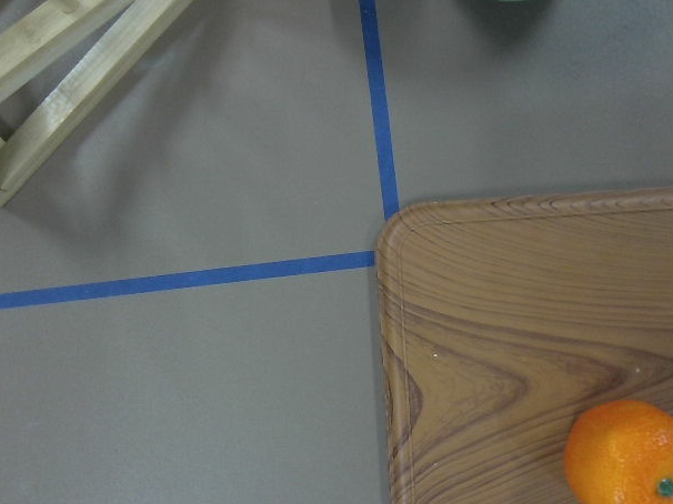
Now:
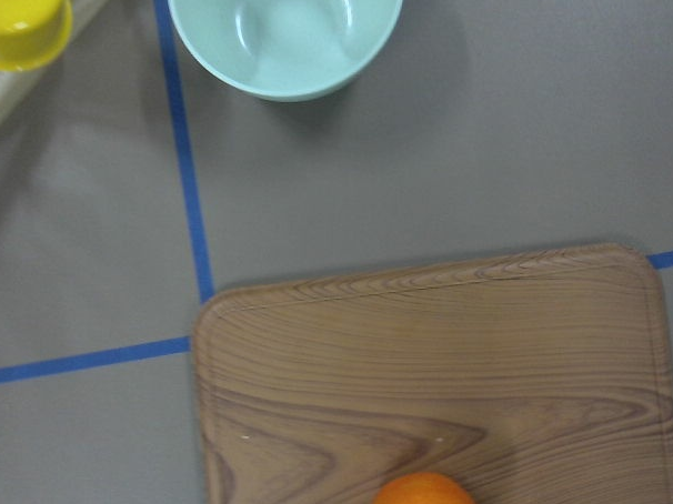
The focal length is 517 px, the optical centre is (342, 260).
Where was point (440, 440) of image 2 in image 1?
[638, 370]
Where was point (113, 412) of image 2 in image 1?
[290, 326]
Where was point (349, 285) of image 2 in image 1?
[550, 203]
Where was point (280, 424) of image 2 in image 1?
[471, 345]
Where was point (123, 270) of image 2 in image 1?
[306, 177]
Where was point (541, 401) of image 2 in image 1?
out of view
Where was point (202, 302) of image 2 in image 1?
[389, 215]
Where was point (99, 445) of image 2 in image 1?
[274, 360]
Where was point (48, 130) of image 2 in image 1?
[230, 25]
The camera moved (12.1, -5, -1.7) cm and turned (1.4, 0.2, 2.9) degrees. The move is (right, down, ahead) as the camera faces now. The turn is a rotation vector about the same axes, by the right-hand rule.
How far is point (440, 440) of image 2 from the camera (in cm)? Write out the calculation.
Same point in image 1: (638, 370)
Lens distortion: small
Without the rotation = (638, 370) rotated by (-1.4, -0.2, -2.9) degrees = (643, 368)
Shift in x = 643 − 440 = 203 px
Pixels from centre = 643 − 342 = 301 px
Depth = (focal length × move right − pixels from centre × move ahead) ÷ shift = (517 × 12.1 − 301 × (-1.7)) ÷ 203 = (6255.7 − (-511.7)) ÷ 203 = 6767.4 ÷ 203 = 33.3 cm
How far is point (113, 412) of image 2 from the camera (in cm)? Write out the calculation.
Same point in image 1: (290, 326)
Lens distortion: small
Without the rotation = (290, 326) rotated by (-1.4, -0.2, -2.9) degrees = (292, 342)
Shift in x = 292 − 113 = 179 px
Pixels from centre = 292 − 342 = -50 px
Depth = (focal length × move right − pixels from centre × move ahead) ÷ shift = (517 × 12.1 − (-50) × (-1.7)) ÷ 179 = (6255.7 − 85) ÷ 179 = 6170.7 ÷ 179 = 34.5 cm
